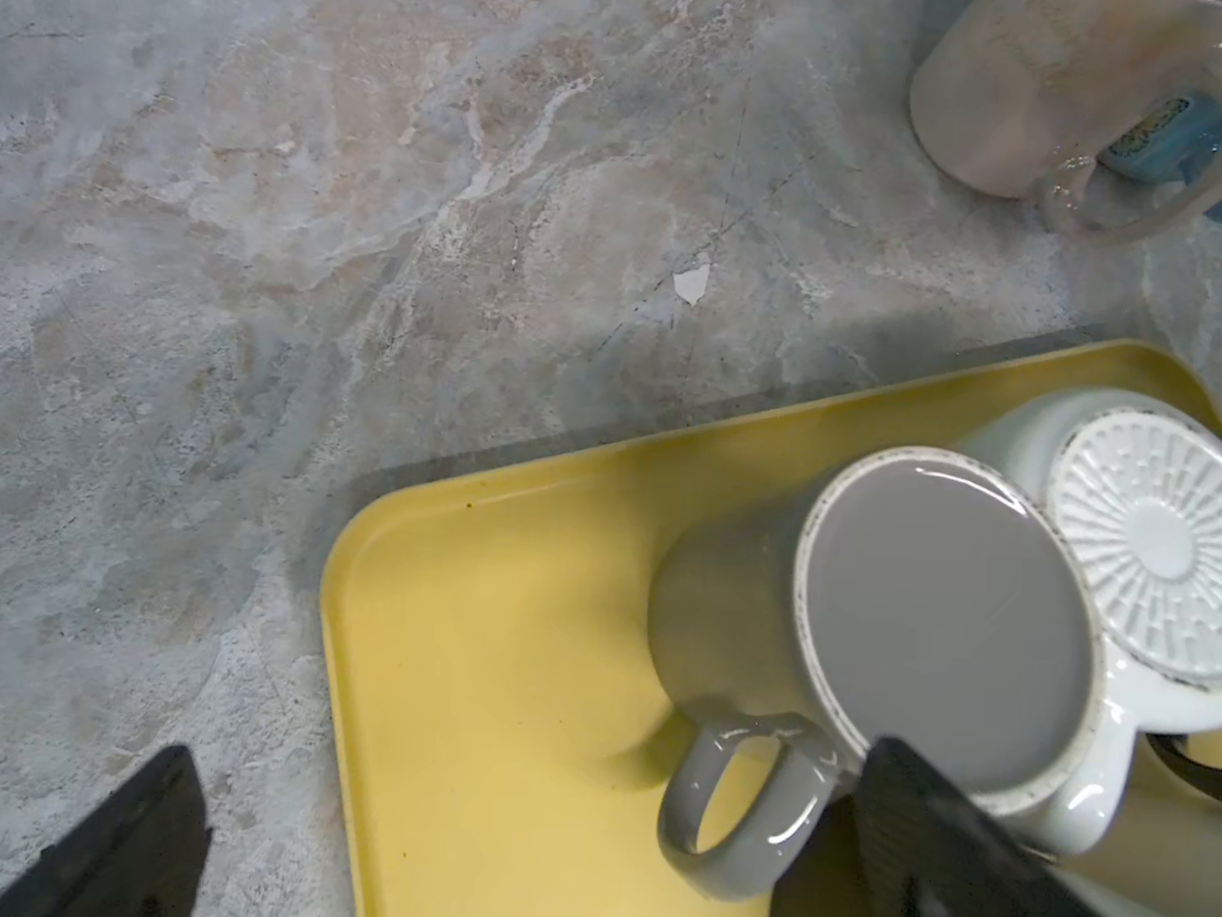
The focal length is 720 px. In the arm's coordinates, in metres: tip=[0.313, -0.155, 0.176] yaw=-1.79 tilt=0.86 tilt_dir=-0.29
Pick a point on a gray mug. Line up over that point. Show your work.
Gray mug: at (886, 604)
Going straight down, the gripper lands at: (480, 720)
Offset right in the picture ≈ 0.088 m
Offset up in the picture ≈ 0.026 m
Picture right, in the arm's axes = (cos(yaw), sin(yaw)) = (cos(-1.79), sin(-1.79)) = (-0.217, -0.976)
Picture up, in the arm's axes = (-sin(yaw), cos(yaw)) = (0.976, -0.217)
Move = offset right × picture right + offset up × picture up = 0.088 × (-0.217, -0.976) + 0.026 × (0.976, -0.217) = (0.006, -0.092) m
Target = tip + move = (0.313, -0.155) + (0.006, -0.092) = (0.319, -0.247) m
Distance to move = √(0.006² + (-0.092)²) = 0.092 m
Lined up before moving (within 0.02 m)? 0.092 ≥ 0.02, so no
